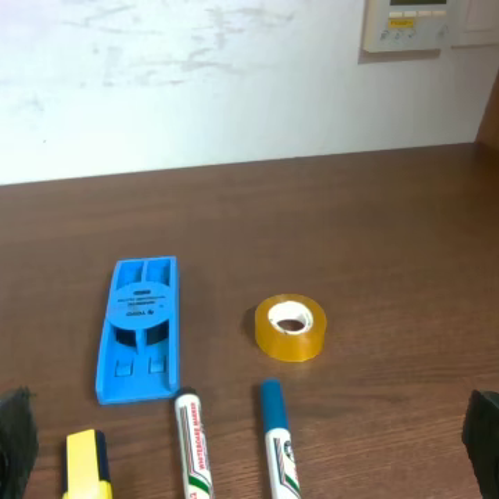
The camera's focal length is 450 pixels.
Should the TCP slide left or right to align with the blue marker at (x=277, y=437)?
right

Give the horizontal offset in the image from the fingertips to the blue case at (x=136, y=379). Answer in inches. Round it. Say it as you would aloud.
left three inches

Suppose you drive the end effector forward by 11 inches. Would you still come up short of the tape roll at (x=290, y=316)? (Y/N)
N

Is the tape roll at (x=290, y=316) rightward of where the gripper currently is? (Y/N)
Y

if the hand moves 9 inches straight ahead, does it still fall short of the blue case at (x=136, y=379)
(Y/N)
N

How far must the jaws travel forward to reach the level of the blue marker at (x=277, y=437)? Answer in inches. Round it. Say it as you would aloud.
five inches

